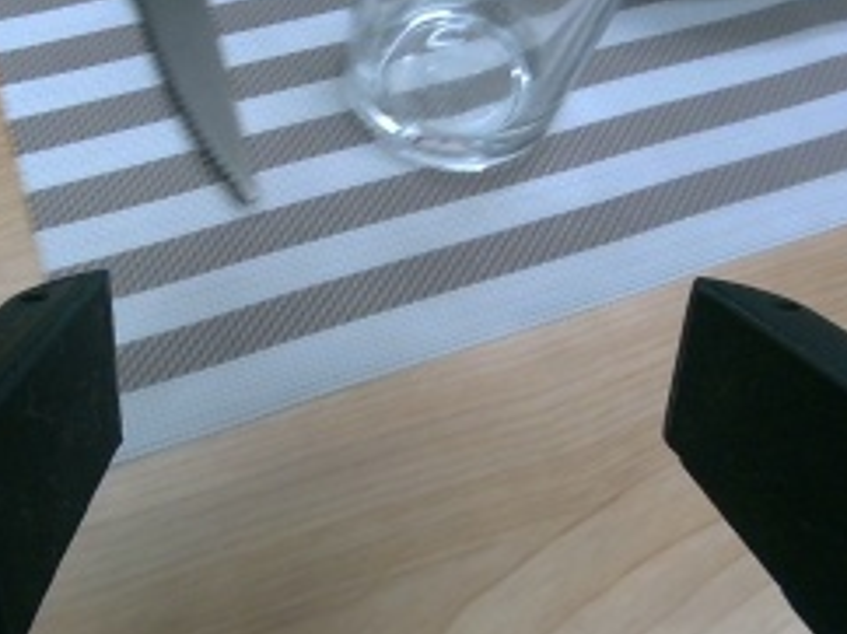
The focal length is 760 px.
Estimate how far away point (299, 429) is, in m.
0.165
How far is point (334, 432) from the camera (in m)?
0.165
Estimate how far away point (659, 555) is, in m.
0.159
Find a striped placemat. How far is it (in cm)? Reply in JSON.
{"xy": [635, 208], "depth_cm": 19.2}
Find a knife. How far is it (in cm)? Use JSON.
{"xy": [187, 43], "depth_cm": 20.2}
